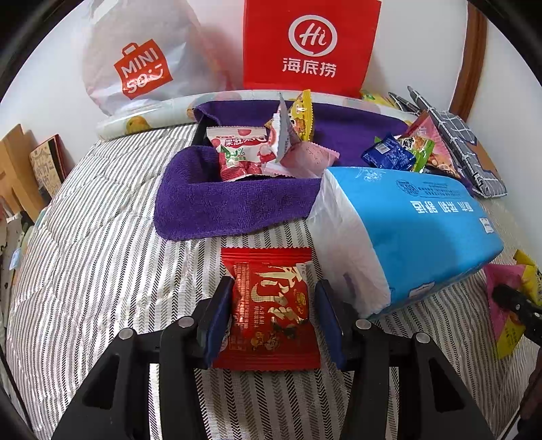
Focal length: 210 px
Q: Depth-wise, the surface at (206,351) or the surface at (308,363): which comes first?
A: surface at (206,351)
Q: Depth-wise, the surface at (358,176) or the surface at (203,115): which comes first?
A: surface at (358,176)
Q: Depth-wise, the surface at (383,160) or the surface at (257,333): which comes first?
A: surface at (257,333)
Q: How far into the scene is the surface at (261,295), counting from the camera? [cm] Just the number.
A: 10.0
